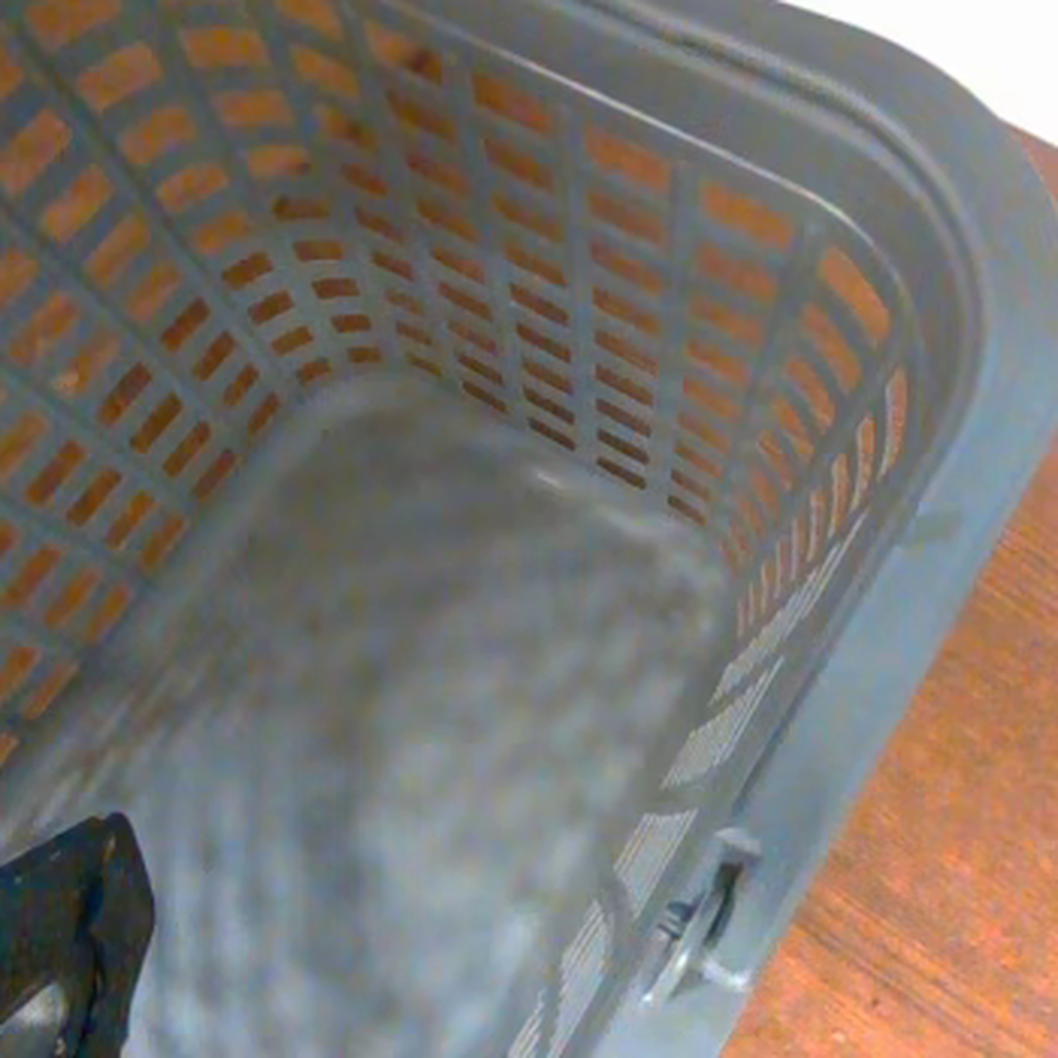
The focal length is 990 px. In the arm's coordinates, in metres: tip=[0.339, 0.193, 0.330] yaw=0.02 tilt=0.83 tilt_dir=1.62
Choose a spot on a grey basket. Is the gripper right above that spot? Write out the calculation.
Grey basket: pixel (101, 210)
Going straight down, the gripper lands at: (647, 878)
Offset right in the picture ≈ -0.185 m
Offset up in the picture ≈ 0.209 m
Picture right, in the arm's axes = (cos(yaw), sin(yaw)) = (cos(0.02), sin(0.02)) = (1.000, 0.020)
Picture up, in the arm's axes = (-sin(yaw), cos(yaw)) = (-0.020, 1.000)
Move = offset right × picture right + offset up × picture up = -0.185 × (1.000, 0.020) + 0.209 × (-0.020, 1.000) = (-0.189, 0.205) m
Goal = tip + move = (0.339, 0.193) + (-0.189, 0.205) = (0.150, 0.398) m
Length of the move = √((-0.189)² + 0.205²) = 0.279 m
Lined up (within 0.02 m)? 0.279 ≥ 0.02, so no
